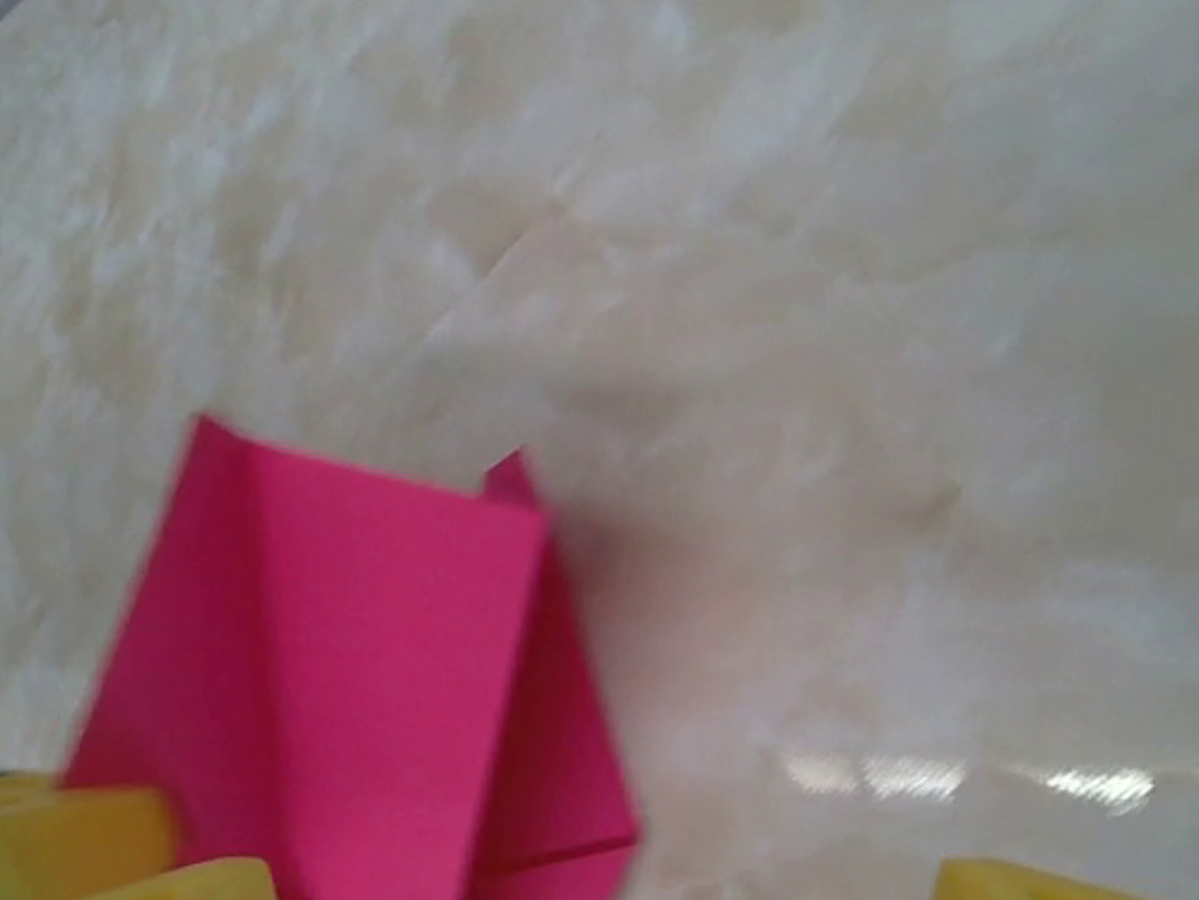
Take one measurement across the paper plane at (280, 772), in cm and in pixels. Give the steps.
Real span: about 11.1 cm
Edges: (76, 747), (635, 817)
Span in pixels = sqrt((635 - 76)^2 + (817 - 747)^2) = 563 px
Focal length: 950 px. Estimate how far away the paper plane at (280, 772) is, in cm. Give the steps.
Depth = focal length * real span / span in pixels = 950 * 11.1 / 563 = 18.7 cm
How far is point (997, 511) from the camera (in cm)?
17.1
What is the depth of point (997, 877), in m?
0.083
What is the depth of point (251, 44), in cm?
34.2
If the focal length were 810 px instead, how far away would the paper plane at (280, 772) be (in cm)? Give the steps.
Depth = focal length * real span / span in pixels = 810 * 11.1 / 563 = 16.0 cm
